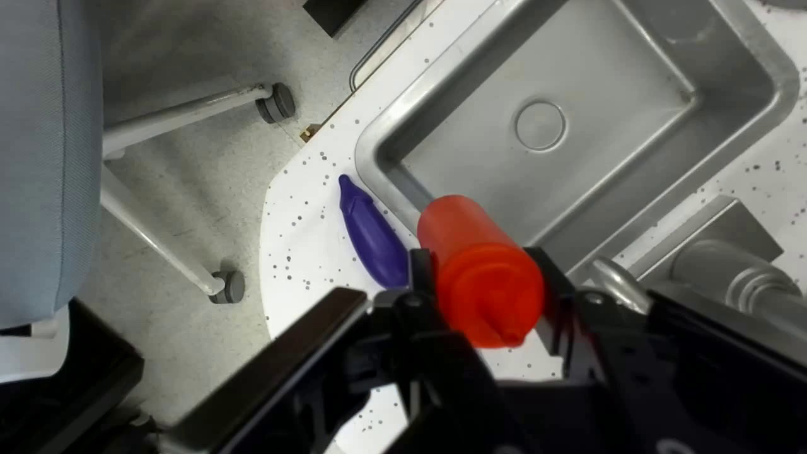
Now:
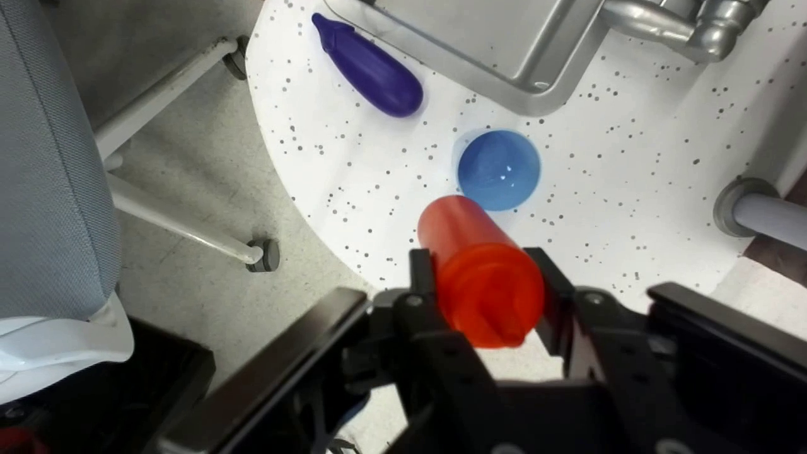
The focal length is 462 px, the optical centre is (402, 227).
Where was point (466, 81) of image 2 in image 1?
hidden
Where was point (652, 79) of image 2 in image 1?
hidden
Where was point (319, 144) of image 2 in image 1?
[307, 279]
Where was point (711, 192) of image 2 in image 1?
hidden
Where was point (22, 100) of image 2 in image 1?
[48, 117]
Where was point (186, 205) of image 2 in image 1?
[171, 214]
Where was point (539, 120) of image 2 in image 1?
hidden
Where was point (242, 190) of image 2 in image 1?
[230, 217]
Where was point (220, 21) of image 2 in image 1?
[266, 61]
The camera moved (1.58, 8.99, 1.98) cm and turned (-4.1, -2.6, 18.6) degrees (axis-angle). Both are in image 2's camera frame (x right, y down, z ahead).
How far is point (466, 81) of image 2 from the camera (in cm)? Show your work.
In image 1: hidden, so can't triangulate
Estimated depth ≈ 30.8 cm
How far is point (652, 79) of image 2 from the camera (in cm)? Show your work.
In image 1: hidden, so can't triangulate
Estimated depth ≈ 30.9 cm
